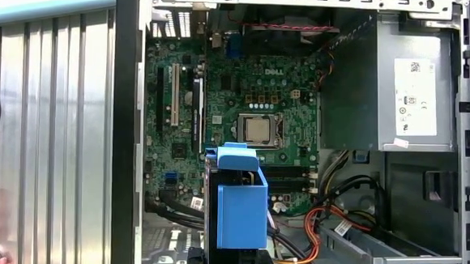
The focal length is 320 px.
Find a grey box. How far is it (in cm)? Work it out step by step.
Location: (365, 116)
Endpoints: (387, 14), (387, 151)
Size in pixels = 151 − 14 = 137 px
Actual size ≈ 13.8 cm
Distance = focal length × actual size ÷ size in pixels = 320 × 13.8 ÷ 137 = 32.2 cm
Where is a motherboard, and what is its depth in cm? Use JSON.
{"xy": [213, 95], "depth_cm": 45.2}
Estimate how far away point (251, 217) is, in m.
0.12
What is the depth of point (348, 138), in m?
0.38
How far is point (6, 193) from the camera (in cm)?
45.2
